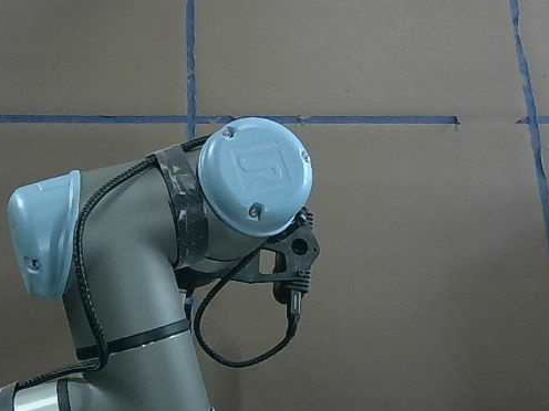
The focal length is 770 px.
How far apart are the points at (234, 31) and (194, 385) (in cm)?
56.0
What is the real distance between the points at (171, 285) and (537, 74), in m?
0.639
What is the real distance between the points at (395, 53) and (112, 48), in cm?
34.1
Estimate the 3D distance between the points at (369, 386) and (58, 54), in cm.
52.3
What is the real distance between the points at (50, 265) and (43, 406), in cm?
8.6
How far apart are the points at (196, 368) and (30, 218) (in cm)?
14.1
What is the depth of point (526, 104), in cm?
90.4
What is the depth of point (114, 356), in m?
0.473
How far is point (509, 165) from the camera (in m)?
0.886
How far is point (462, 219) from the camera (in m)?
0.857
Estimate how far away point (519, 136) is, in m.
0.893
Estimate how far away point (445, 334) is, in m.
0.814
